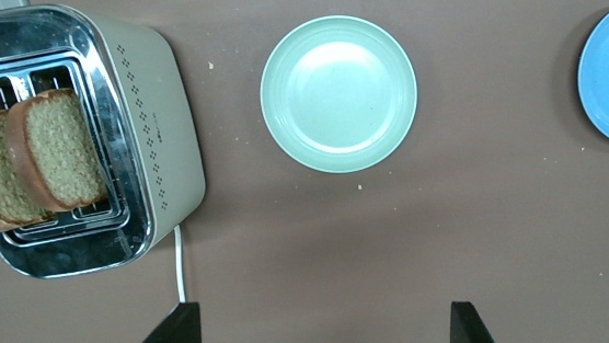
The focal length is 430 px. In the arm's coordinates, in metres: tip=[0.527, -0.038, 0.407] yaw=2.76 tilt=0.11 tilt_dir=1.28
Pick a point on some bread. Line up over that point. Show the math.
Bread: at (55, 159)
Spot straight below the gripper: (342, 137)
Offset right in the image ≈ -0.245 m
Offset up in the image ≈ 0.020 m (measured parallel to the ground, though from here the point appears below the landing spot)
Image right, in the arm's axes = (cos(yaw), sin(yaw)) = (cos(2.76), sin(2.76)) = (-0.928, 0.372)
Image up, in the arm's axes = (-sin(yaw), cos(yaw)) = (-0.372, -0.928)
Move = offset right × image right + offset up × image up = -0.245 × (-0.928, 0.372) + 0.020 × (-0.372, -0.928) = (0.220, -0.110) m
Target = tip + move = (0.527, -0.038) + (0.220, -0.110) = (0.747, -0.148) m
Distance to move = √(0.220² + (-0.110)²) = 0.246 m
Already lined up (within 0.02 m)? 0.246 ≥ 0.02, so no
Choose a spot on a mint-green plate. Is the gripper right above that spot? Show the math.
Mint-green plate: at (340, 80)
Spot straight below the gripper: (342, 137)
Offset right in the image ≈ -0.002 m
Offset up in the image ≈ 0.075 m
Image right, in the arm's axes = (cos(yaw), sin(yaw)) = (cos(2.76), sin(2.76)) = (-0.928, 0.372)
Image up, in the arm's axes = (-sin(yaw), cos(yaw)) = (-0.372, -0.928)
Move = offset right × image right + offset up × image up = -0.002 × (-0.928, 0.372) + 0.075 × (-0.372, -0.928) = (-0.026, -0.070) m
Target = tip + move = (0.527, -0.038) + (-0.026, -0.070) = (0.501, -0.108) m
Distance to move = √((-0.026)² + (-0.070)²) = 0.075 m
Lined up (within 0.02 m)? 0.075 ≥ 0.02, so no
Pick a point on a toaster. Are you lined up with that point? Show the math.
Toaster: at (117, 64)
Spot straight below the gripper: (342, 137)
Offset right in the image ≈ -0.206 m
Offset up in the image ≈ 0.099 m
Image right, in the arm's axes = (cos(yaw), sin(yaw)) = (cos(2.76), sin(2.76)) = (-0.928, 0.372)
Image up, in the arm's axes = (-sin(yaw), cos(yaw)) = (-0.372, -0.928)
Move = offset right × image right + offset up × image up = -0.206 × (-0.928, 0.372) + 0.099 × (-0.372, -0.928) = (0.154, -0.169) m
Target = tip + move = (0.527, -0.038) + (0.154, -0.169) = (0.681, -0.207) m
Distance to move = √(0.154² + (-0.169)²) = 0.229 m
Lined up (within 0.02 m)? 0.229 ≥ 0.02, so no
